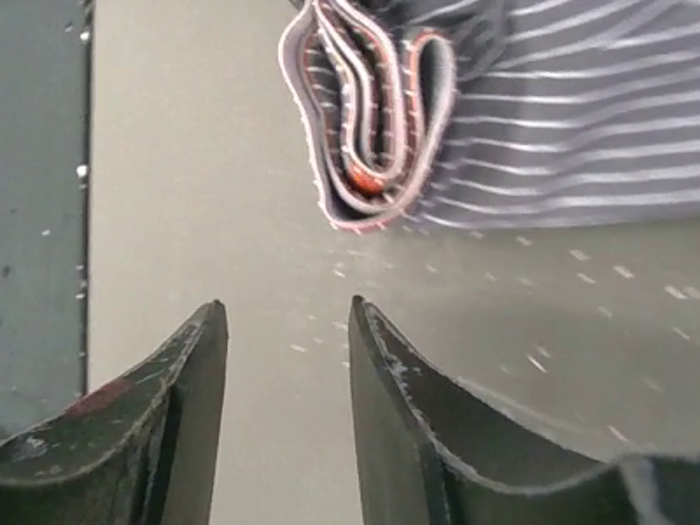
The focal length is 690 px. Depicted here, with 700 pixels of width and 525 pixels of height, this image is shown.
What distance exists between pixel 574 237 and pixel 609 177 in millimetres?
20

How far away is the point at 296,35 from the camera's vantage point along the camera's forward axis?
0.658 feet

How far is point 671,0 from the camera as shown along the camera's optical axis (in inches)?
6.74

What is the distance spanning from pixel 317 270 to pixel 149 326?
0.255 ft

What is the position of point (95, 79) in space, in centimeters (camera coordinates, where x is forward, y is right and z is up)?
(26.1, -10.1, 7.2)

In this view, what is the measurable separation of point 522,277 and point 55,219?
18.8 cm

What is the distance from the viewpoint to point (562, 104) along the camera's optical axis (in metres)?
0.188

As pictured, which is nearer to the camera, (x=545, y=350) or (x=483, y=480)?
(x=483, y=480)

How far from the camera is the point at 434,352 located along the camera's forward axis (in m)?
0.226

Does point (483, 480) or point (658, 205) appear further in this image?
point (658, 205)

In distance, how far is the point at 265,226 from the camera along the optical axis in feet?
0.796

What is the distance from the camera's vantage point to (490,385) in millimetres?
220

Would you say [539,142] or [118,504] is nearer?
[118,504]

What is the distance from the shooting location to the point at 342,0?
0.625 ft

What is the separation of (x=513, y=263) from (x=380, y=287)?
1.73 inches

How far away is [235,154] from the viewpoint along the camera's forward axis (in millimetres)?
243

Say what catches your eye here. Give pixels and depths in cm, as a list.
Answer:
- roll (361, 118): 19.6 cm

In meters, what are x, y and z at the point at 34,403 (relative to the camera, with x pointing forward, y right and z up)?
(0.294, -0.138, -0.062)
